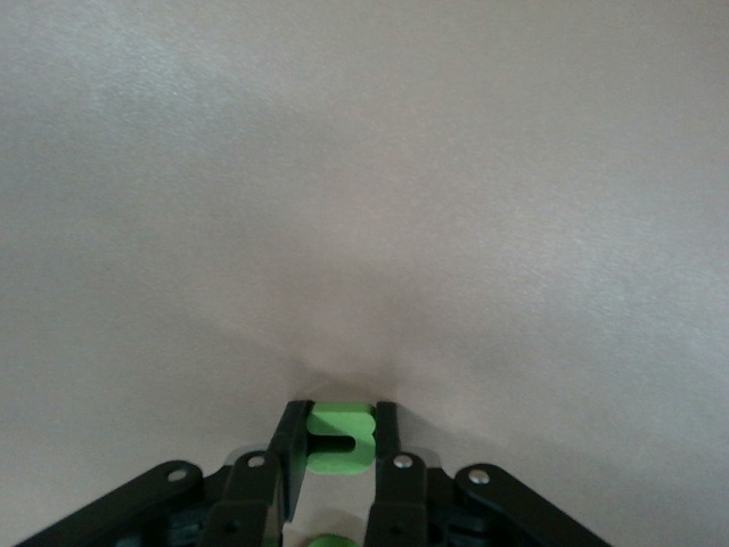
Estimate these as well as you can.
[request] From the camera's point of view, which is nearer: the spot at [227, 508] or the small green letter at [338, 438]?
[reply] The spot at [227, 508].
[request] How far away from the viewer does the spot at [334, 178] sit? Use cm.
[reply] 14.2 centimeters.
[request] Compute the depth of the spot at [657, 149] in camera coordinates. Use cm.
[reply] 13.9 centimeters.
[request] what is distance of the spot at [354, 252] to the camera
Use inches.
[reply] 5.7 inches.
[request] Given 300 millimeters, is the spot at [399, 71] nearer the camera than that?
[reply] Yes.
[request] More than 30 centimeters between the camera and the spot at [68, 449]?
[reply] No.
